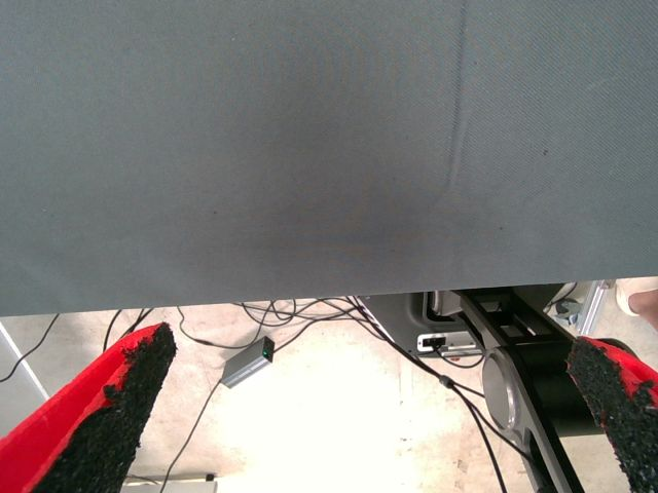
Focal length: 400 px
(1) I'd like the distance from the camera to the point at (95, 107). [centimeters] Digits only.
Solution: 18.5
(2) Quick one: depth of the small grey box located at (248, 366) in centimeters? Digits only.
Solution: 137.9
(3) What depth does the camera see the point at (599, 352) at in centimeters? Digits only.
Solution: 8.6
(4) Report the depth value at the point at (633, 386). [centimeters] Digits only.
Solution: 7.6
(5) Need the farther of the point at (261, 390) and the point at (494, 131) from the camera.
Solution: point at (261, 390)
